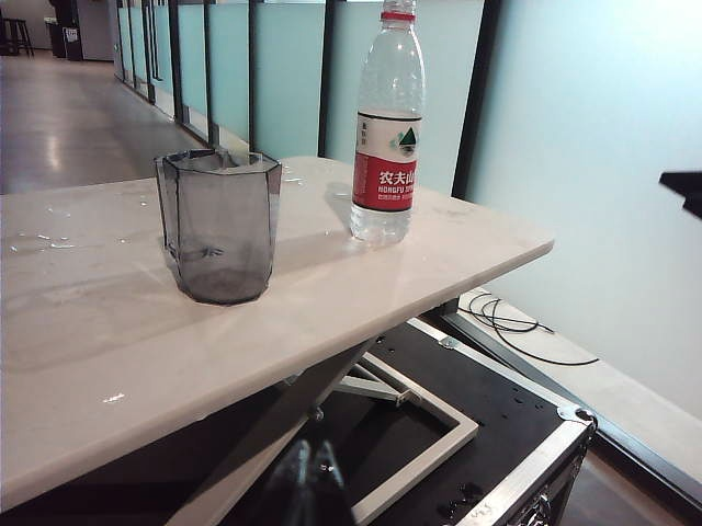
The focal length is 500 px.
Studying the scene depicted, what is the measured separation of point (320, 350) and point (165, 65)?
18.625ft

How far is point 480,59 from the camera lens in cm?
147.1

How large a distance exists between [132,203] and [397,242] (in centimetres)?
30.4

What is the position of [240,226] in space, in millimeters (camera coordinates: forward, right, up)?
(349, -84, 27)

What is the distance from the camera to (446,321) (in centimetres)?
181.5

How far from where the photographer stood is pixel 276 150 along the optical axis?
3.186m

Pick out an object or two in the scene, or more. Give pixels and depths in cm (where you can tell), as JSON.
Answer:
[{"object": "black cable", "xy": [527, 329]}, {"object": "mug", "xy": [221, 226], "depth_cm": 34.5}]

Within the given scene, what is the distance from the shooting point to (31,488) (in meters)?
0.224

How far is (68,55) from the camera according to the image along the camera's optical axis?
23.527 ft

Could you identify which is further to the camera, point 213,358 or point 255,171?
point 255,171

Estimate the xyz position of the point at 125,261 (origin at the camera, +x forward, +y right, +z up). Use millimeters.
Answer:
(428, -201, 3)

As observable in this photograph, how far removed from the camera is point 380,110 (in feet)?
1.520

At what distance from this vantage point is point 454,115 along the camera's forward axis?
1575 millimetres

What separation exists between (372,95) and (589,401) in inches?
52.09

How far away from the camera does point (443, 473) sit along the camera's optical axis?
0.654 metres

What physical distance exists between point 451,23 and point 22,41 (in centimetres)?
771.7

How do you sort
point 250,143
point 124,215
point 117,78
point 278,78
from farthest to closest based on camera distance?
point 117,78, point 250,143, point 278,78, point 124,215

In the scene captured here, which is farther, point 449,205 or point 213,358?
point 449,205
